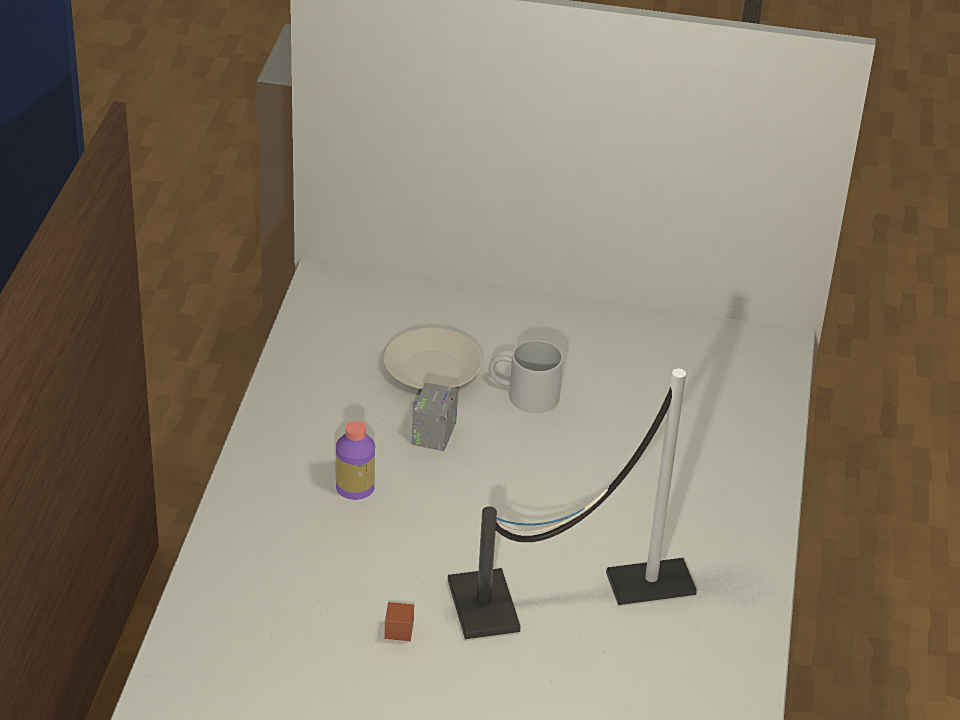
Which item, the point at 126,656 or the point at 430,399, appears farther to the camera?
the point at 126,656

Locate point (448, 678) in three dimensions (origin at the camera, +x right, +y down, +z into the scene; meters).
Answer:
(-0.043, 0.439, 2.867)

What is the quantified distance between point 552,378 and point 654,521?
41.3 cm

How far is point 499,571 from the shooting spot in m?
3.01

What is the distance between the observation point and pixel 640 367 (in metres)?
3.41

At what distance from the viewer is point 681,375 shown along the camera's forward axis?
2768 mm

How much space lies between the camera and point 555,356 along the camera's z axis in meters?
3.32

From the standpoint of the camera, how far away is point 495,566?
3.04m

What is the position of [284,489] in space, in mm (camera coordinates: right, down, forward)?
(-296, 196, 3147)

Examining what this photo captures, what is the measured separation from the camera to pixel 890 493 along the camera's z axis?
435.5 cm

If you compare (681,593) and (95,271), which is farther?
(95,271)

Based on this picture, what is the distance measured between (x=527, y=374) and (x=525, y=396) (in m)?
0.04

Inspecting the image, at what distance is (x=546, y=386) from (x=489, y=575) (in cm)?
44.9

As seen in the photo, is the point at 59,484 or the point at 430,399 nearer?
the point at 430,399

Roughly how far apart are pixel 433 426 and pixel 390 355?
21.8cm

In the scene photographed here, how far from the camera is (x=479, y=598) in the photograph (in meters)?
2.95

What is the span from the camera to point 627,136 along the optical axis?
10.931 ft
